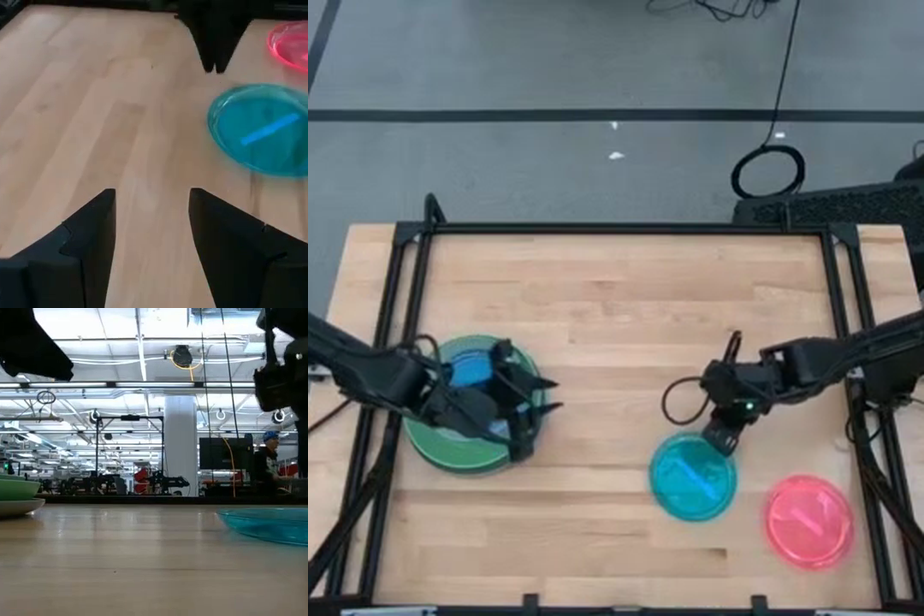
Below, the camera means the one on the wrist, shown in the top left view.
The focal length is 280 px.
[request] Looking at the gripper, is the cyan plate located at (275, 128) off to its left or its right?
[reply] Going by the photo, right.
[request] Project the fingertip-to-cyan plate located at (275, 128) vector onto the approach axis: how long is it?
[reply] The cyan plate located at (275, 128) is 24.5 centimeters ahead.
